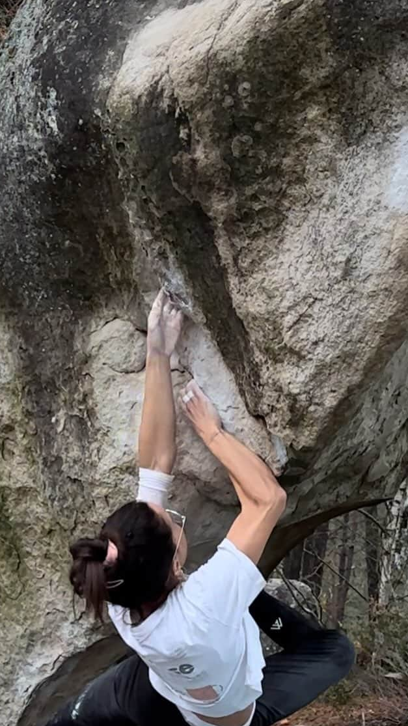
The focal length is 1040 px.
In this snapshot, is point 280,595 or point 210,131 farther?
point 280,595

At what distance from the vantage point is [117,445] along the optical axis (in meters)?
3.80

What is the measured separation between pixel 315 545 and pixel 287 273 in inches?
465

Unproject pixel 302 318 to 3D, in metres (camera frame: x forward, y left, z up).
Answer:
(3.29, -0.31, 0.14)

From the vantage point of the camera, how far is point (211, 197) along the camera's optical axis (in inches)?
132

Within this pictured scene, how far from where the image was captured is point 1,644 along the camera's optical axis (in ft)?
13.3

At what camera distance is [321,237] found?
10.6 feet

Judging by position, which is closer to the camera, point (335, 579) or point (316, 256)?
point (316, 256)

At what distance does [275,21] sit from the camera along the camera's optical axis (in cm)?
308

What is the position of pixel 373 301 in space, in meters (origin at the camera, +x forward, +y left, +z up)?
(3.18, -0.52, 0.19)

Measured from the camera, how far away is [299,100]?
3.16 m

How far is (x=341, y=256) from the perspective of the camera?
320 cm

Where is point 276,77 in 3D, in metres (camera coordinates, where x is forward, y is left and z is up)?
(3.14, -0.22, 0.85)

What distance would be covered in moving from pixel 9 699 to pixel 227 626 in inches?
49.4

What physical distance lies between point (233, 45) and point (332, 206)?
56cm

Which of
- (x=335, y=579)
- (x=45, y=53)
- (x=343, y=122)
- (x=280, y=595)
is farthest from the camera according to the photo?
(x=335, y=579)

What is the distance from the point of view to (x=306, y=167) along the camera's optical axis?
3225 mm

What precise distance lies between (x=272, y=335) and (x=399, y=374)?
2.35ft

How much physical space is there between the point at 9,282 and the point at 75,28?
96 cm

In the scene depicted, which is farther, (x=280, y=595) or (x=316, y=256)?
(x=280, y=595)

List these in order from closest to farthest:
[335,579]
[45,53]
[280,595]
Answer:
[45,53] < [280,595] < [335,579]

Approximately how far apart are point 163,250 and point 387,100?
92cm

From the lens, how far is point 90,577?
3296 millimetres
